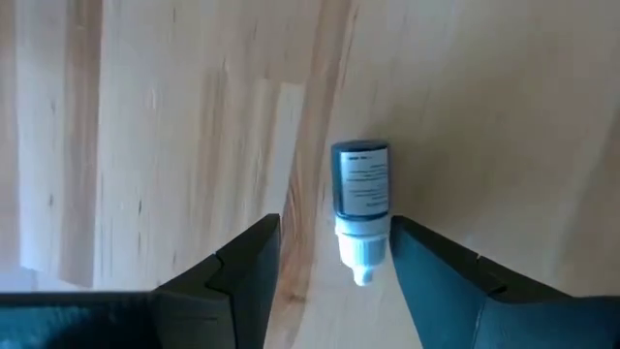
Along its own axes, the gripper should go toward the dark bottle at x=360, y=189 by 6 mm to the right and 15 mm up.
